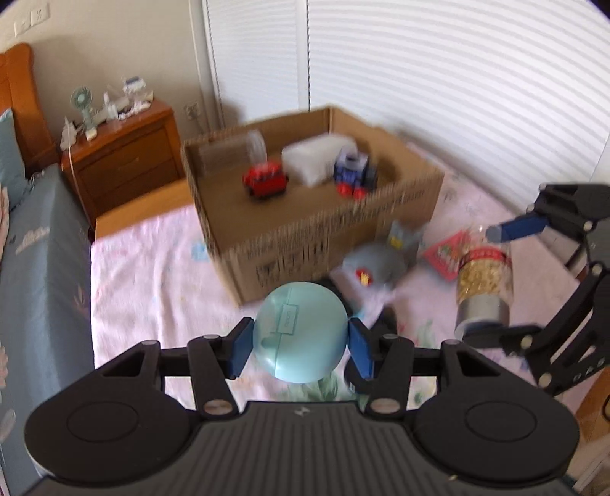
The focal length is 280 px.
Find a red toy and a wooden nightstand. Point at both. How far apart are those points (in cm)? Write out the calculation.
Red toy: pixel (265, 179), depth ≈ 32.3 cm
Wooden nightstand: pixel (132, 157), depth ≈ 88.2 cm
Difference in the image plane ≈ 65.9 cm
Depth difference = 88.2 − 32.3 = 55.9 cm
Distance = √(difference in the image plane² + depth difference²) = √(65.9² + 55.9²) = 86.4 cm
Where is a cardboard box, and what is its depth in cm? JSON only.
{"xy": [297, 235], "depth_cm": 22.7}
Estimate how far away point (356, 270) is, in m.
0.26
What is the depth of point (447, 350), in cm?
8.5
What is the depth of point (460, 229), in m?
0.32
